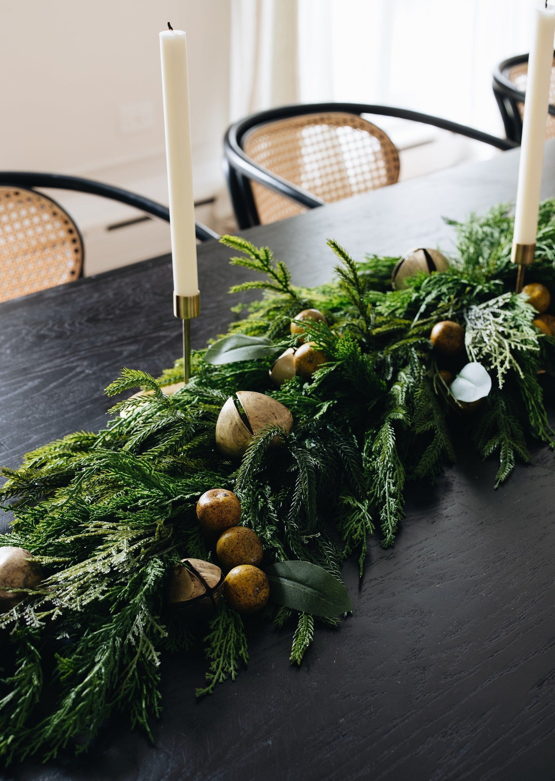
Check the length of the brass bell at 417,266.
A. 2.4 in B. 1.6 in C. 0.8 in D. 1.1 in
A
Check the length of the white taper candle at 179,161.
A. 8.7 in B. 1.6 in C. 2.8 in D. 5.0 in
A
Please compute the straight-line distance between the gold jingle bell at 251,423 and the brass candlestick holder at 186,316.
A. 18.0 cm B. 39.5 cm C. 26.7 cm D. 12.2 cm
D
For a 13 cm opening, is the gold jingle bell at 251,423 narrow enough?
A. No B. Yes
B
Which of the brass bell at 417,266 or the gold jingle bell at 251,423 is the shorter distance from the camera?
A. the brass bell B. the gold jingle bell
B
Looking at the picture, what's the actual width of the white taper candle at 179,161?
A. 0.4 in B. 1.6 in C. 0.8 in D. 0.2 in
C
